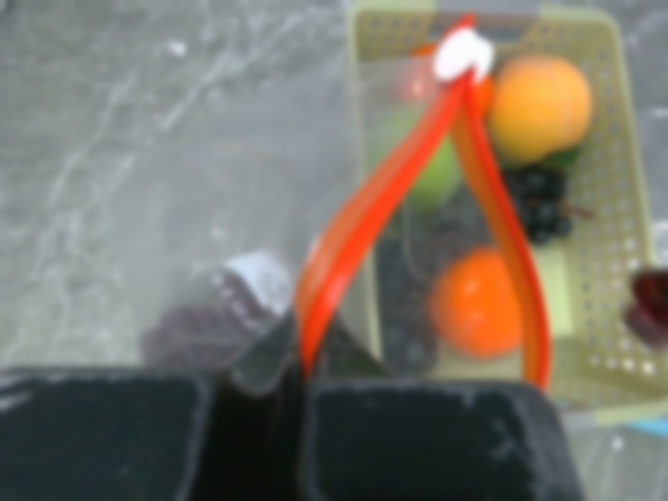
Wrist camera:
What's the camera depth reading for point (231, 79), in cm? From the viewpoint of this photo, point (231, 79) is 33.7 cm away.
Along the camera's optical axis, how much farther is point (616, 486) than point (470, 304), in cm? The additional distance from the camera to point (616, 486), beyond point (470, 304), is 6.0 cm.
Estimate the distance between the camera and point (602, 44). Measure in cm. Seen from the camera, point (602, 44) lies at a depth of 31.2 cm.
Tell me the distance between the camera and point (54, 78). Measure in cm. Point (54, 78) appears at a camera distance of 31.5 cm.
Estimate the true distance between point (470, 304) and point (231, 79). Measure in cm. Taking depth into account, point (470, 304) and point (231, 79) are 26.1 cm apart.
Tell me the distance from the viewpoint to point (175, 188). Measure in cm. Measured from the camera, point (175, 188) is 31.9 cm away.
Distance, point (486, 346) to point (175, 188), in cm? Straight-line distance, point (486, 346) to point (175, 188): 26.3 cm.
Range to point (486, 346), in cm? The estimated depth of point (486, 346) from the camera is 29.1 cm.
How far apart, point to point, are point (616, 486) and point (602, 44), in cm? Straight-line distance, point (616, 486) to point (602, 44): 36.5 cm.
